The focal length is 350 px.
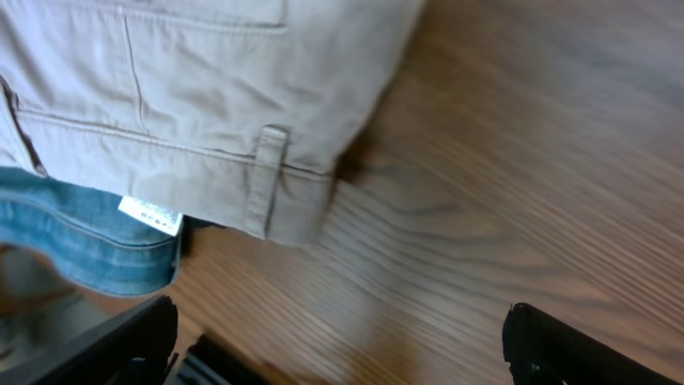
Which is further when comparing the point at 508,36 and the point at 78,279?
the point at 78,279

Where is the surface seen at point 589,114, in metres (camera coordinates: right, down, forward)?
(0.112, -0.036, 0.156)

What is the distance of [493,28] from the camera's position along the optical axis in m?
0.158

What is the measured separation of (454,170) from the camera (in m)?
0.181

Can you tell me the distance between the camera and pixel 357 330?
0.229m

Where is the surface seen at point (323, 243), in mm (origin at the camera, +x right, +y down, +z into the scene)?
(-12, 31, 219)

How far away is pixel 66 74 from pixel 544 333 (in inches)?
8.50

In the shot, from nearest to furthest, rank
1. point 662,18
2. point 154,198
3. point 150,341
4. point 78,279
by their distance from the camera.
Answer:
point 150,341 → point 662,18 → point 154,198 → point 78,279

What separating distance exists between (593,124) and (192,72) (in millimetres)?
182

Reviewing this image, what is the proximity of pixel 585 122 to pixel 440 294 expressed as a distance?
0.379 feet

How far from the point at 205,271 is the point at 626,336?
0.261 m

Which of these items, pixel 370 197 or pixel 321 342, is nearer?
pixel 370 197

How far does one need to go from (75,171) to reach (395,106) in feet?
0.572

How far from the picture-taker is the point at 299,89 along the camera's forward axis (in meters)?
0.153

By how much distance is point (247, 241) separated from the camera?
0.780ft

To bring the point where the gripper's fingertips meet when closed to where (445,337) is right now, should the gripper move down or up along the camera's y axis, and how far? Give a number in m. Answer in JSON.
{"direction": "down", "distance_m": 0.054}

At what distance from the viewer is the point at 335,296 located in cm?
22.8

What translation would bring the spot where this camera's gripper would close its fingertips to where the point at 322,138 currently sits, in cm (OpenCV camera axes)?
(-0.9, -5.9, 6.7)

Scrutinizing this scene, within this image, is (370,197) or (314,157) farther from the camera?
(370,197)

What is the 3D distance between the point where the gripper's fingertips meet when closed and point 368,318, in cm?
13.8

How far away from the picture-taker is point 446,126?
177 millimetres

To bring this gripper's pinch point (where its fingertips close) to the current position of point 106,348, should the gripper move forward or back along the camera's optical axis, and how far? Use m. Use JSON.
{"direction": "back", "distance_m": 0.027}

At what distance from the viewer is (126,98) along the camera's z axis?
6.44 inches

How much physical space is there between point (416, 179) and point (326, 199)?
0.052 meters

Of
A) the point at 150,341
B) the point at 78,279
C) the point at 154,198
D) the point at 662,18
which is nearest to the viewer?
the point at 150,341

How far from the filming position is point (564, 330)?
0.244 feet

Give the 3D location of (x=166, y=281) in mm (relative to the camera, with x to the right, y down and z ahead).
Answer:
(-117, 58, 228)
